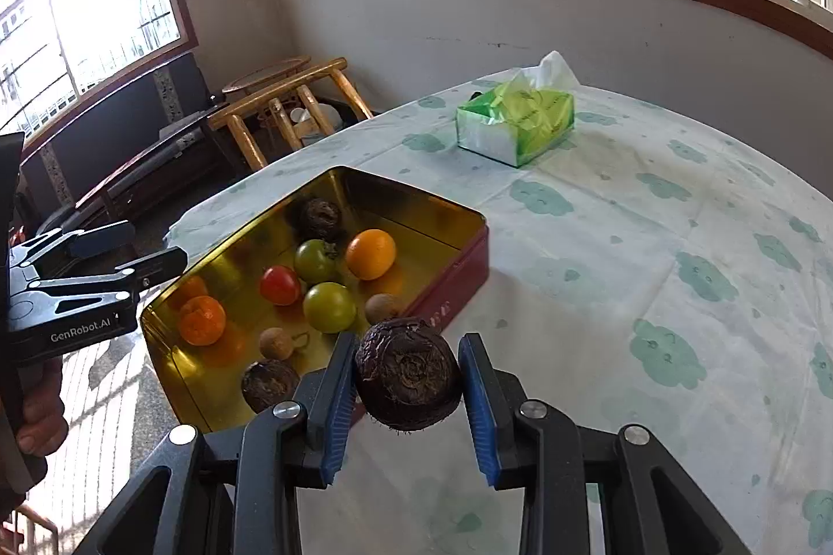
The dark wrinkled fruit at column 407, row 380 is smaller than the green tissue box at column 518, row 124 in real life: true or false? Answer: True.
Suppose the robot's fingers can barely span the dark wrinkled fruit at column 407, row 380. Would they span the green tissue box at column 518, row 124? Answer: No.
